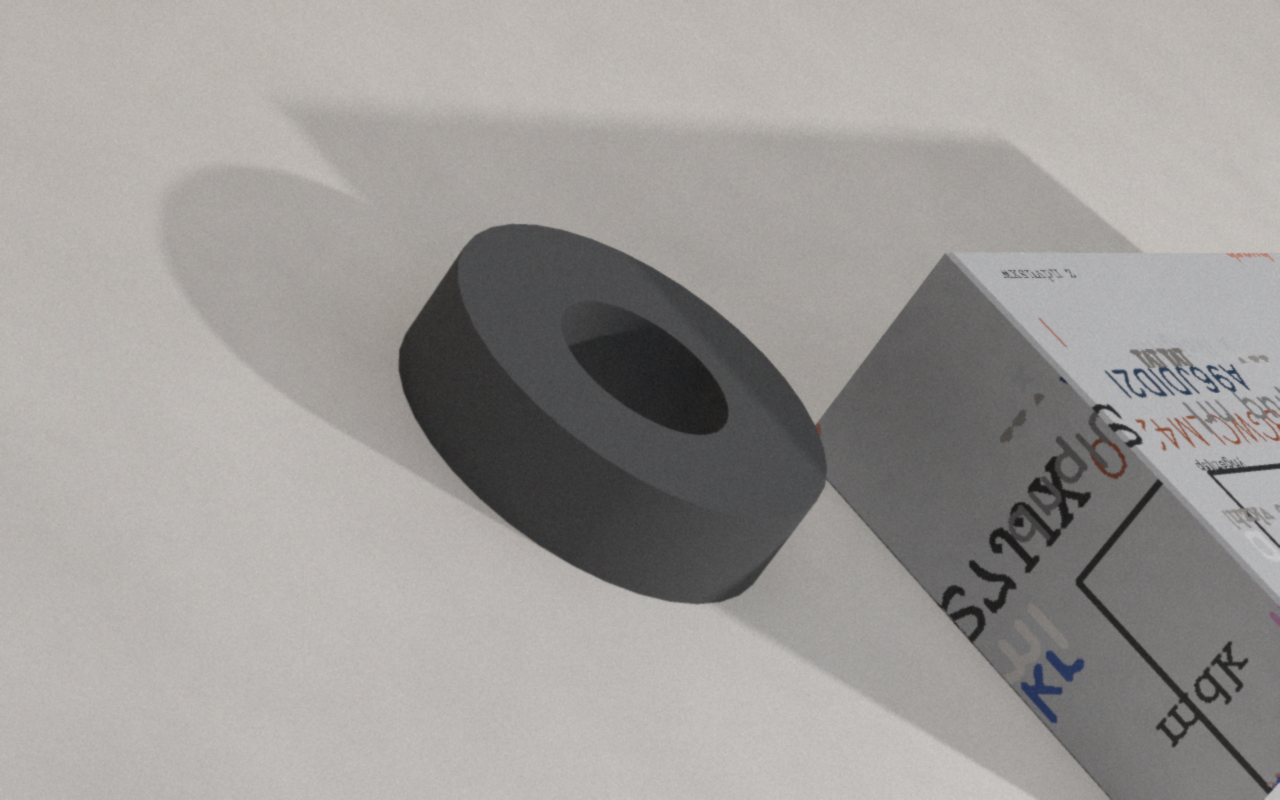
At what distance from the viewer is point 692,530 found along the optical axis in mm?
556

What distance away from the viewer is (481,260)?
57.7 centimetres

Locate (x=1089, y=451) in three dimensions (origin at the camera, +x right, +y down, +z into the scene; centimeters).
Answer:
(7.5, 0.9, 59.6)

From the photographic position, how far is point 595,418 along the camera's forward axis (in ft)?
1.83

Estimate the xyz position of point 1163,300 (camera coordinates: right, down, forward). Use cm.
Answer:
(9.5, -1.8, 65.1)

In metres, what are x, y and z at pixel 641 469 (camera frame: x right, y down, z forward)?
(0.000, 0.011, 0.552)

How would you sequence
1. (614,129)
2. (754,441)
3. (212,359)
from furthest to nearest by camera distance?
(614,129) > (754,441) > (212,359)

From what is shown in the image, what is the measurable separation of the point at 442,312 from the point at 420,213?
5.8cm

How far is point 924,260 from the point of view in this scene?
2.402 ft

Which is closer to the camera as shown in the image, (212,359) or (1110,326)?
(212,359)

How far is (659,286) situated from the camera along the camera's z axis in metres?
0.61

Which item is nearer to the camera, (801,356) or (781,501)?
(781,501)

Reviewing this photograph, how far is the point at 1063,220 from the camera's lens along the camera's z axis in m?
0.79

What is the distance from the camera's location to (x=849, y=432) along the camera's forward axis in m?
0.62

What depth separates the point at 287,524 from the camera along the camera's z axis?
0.52 m

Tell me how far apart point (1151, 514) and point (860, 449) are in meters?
0.06

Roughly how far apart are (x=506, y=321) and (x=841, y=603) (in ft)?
0.26

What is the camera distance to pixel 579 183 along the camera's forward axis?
0.67m

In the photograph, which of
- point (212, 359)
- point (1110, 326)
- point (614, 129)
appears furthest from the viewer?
point (614, 129)

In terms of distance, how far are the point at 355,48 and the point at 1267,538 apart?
0.19 metres

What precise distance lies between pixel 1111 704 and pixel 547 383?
0.373ft

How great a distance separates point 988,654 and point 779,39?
214 millimetres

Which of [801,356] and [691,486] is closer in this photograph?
[691,486]
